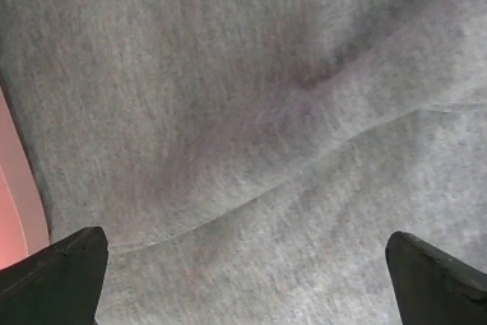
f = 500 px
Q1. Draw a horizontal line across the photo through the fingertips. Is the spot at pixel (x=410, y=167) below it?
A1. No.

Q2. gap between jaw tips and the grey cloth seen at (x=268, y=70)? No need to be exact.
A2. The grey cloth seen at (x=268, y=70) is 7 cm away.

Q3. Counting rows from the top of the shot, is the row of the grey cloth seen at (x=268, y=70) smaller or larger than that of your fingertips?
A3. The row number is smaller for the grey cloth seen at (x=268, y=70).

